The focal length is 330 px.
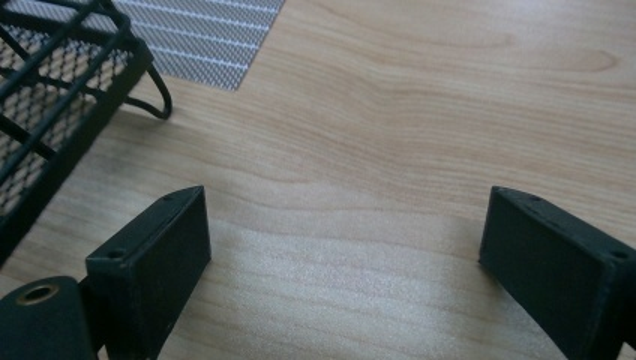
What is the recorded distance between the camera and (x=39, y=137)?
2.90 inches

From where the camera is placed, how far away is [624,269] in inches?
2.12

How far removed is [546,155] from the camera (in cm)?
11.8

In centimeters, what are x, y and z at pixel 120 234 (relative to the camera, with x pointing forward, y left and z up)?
(6.4, 3.9, -1.1)

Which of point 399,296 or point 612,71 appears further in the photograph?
point 612,71

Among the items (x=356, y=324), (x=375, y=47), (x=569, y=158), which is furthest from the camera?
(x=375, y=47)

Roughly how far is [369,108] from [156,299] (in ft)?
0.322

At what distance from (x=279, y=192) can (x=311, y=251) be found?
23 mm

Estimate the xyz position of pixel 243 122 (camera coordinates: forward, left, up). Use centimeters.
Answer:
(12.6, 2.8, 2.2)

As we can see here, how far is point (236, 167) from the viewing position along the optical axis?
11.7 cm

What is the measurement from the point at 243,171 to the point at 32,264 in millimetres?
72

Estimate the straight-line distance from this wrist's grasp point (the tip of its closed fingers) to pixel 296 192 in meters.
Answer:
0.016

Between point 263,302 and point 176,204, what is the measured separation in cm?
4.1

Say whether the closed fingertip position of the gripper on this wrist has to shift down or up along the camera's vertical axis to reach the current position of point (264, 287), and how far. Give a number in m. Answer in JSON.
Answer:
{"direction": "down", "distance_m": 0.026}

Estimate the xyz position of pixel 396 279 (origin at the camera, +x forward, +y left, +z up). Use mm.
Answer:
(99, -24, -31)

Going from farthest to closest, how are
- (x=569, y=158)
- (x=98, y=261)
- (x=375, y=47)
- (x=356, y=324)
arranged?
1. (x=375, y=47)
2. (x=569, y=158)
3. (x=356, y=324)
4. (x=98, y=261)

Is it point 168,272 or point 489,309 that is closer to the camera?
point 168,272

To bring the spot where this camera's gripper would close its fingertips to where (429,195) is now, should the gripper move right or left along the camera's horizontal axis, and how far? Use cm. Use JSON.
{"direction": "right", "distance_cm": 3.0}

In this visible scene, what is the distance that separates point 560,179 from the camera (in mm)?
114

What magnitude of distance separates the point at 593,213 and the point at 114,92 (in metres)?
0.154

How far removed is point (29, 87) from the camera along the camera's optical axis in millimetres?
133

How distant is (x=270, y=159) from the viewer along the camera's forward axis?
119mm

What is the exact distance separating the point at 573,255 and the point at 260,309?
0.077 meters

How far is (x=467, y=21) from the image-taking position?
0.496ft

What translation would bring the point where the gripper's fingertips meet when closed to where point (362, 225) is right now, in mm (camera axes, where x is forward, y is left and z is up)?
(-5, -6, -9)

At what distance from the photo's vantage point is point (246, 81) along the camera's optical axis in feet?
0.444
